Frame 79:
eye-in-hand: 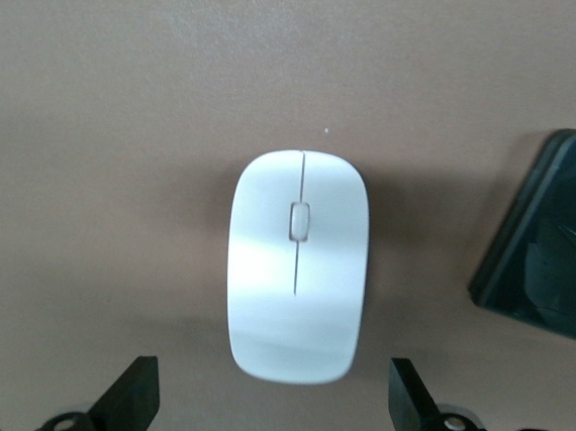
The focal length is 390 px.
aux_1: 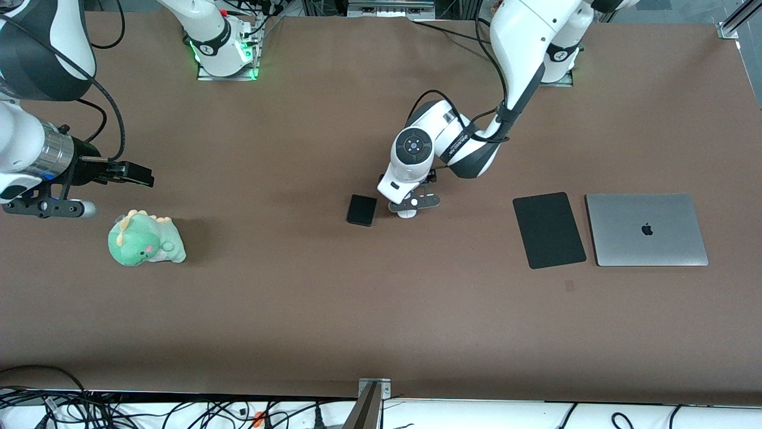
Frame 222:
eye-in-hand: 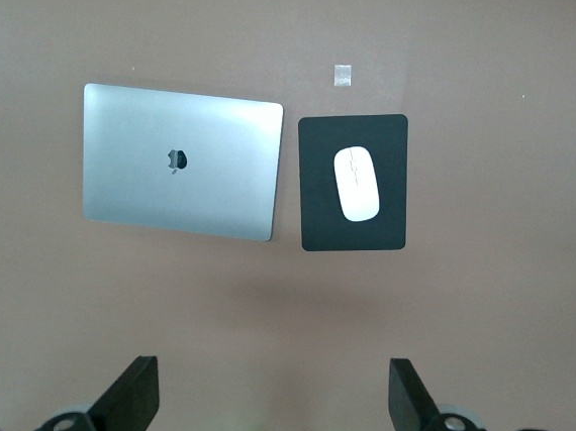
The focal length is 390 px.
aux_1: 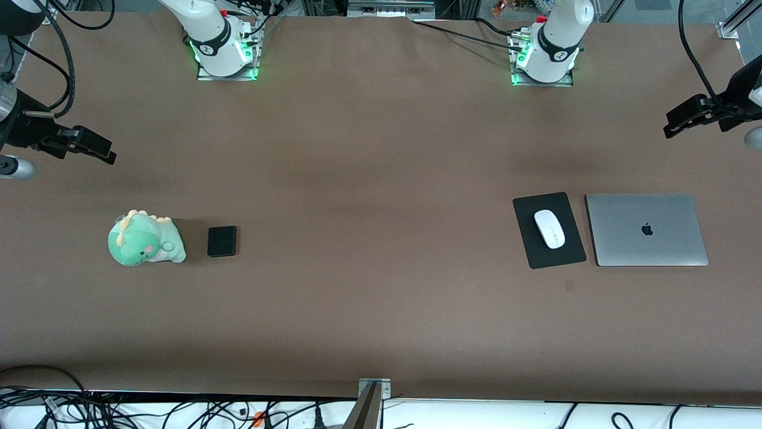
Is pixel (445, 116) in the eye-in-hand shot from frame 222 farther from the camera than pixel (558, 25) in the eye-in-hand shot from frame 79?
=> Yes
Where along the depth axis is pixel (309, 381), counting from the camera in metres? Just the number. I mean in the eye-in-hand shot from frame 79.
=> 0.193
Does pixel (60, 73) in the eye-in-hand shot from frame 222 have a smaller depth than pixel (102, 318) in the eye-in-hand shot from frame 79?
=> No
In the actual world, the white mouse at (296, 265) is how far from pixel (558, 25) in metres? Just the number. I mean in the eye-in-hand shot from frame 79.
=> 0.143
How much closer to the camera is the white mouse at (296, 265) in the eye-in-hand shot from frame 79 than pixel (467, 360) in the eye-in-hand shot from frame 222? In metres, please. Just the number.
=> 0.471
